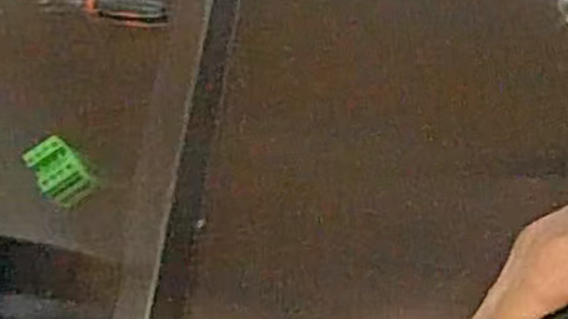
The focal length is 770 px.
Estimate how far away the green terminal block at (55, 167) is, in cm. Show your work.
Endpoints: (39, 141), (79, 201)
Physical size ≈ 4.1 cm
Apparent size = √((79 - 39)² + (201 - 141)²) = 72 px
Depth = focal length · physical size / apparent size = 770 · 4.1 / 72 = 43.8 cm
